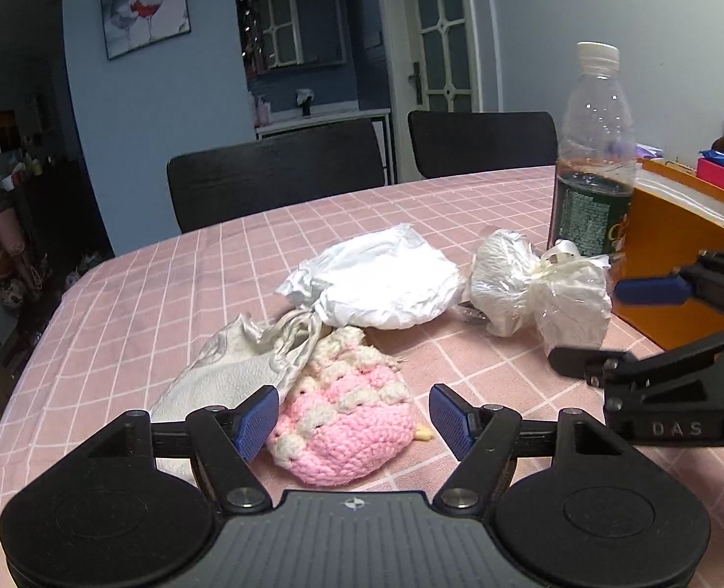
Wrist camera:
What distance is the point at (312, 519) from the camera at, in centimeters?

From the viewpoint of this photo, the point at (312, 519) is 5.3cm away.

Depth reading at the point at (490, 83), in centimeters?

Seen from the camera, the point at (490, 83) lies at a depth of 116.4cm.

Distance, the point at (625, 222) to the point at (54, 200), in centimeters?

The segment joining the point at (625, 222) and the point at (54, 200) has a length of 343.6cm.

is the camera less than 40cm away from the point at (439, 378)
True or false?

true

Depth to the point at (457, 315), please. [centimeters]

Relative to the camera, the point at (457, 315) sits at a depth of 30.8cm.

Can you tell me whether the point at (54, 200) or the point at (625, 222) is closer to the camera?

Between the point at (54, 200) and the point at (625, 222), the one closer to the camera is the point at (625, 222).

